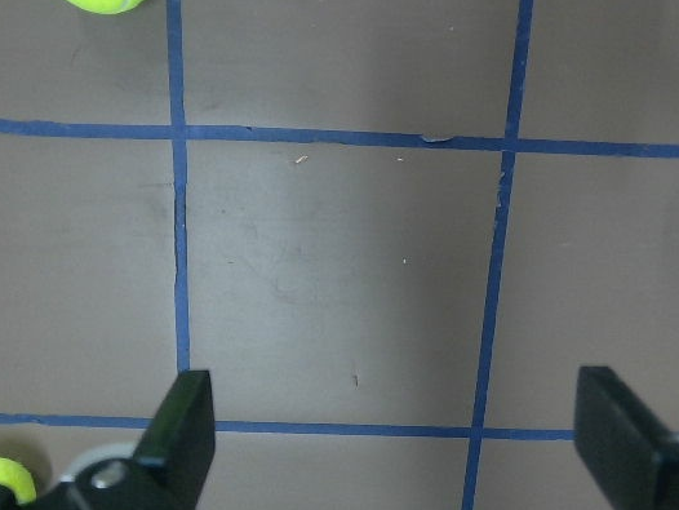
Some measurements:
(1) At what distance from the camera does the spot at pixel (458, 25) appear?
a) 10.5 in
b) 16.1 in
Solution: b
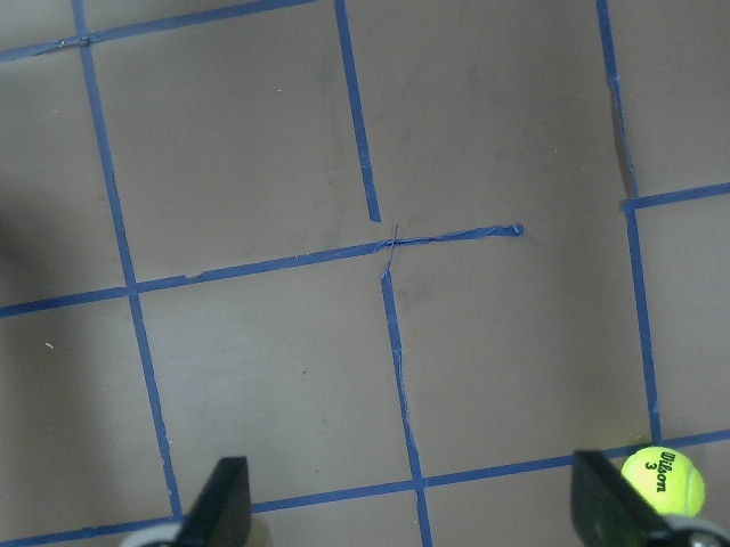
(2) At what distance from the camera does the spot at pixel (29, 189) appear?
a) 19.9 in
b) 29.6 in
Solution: a
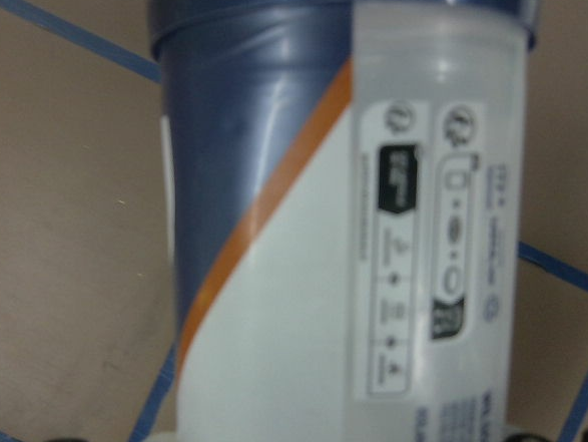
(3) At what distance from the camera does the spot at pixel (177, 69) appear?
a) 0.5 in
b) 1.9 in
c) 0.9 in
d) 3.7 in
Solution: d
